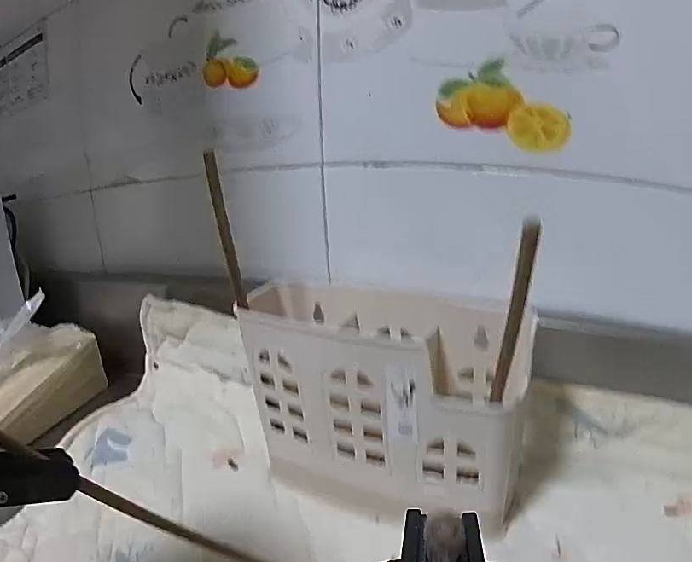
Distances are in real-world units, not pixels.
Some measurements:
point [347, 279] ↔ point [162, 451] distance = 225 millimeters
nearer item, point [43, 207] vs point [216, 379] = Point [216, 379]
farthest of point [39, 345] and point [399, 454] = Point [39, 345]
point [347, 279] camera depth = 466 millimeters
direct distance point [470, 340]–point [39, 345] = 498 millimeters
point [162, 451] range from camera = 431 millimeters
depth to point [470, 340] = 332 millimeters
